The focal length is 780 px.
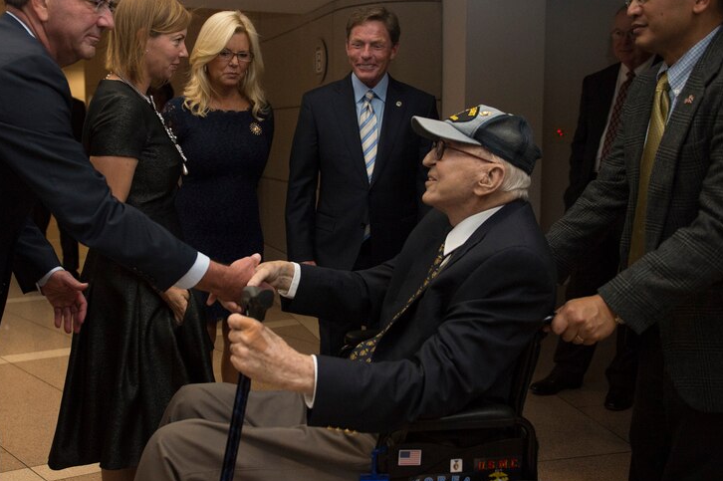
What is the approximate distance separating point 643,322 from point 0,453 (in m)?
2.52

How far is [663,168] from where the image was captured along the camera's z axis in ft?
6.37

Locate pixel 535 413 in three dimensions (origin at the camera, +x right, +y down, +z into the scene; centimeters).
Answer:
(78, 78, 366)

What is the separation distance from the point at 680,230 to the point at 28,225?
155cm

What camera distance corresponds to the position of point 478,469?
1.63 m

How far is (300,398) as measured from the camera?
1897 millimetres

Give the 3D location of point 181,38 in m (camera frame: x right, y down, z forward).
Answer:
(-0.54, -0.61, 2.27)

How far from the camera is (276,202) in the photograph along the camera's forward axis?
738cm

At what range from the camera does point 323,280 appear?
6.57 ft

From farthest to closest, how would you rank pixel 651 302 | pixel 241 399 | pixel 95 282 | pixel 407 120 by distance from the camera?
pixel 407 120 → pixel 95 282 → pixel 651 302 → pixel 241 399

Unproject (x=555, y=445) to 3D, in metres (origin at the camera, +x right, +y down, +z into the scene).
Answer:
(0.79, 0.84, 3.30)

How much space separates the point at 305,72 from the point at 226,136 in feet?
13.1

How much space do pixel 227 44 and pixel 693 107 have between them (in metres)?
1.59

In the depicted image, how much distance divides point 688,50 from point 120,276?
62.6 inches

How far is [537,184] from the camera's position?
17.6 ft

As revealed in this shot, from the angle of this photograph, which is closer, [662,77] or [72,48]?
[72,48]

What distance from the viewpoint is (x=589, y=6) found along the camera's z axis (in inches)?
219

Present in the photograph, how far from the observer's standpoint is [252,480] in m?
1.59

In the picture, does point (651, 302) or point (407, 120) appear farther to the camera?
point (407, 120)

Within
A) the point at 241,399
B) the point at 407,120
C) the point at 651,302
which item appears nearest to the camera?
the point at 241,399

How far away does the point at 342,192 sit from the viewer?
10.3 feet

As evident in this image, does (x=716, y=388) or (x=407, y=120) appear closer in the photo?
(x=716, y=388)

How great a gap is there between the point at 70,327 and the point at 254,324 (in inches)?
33.4
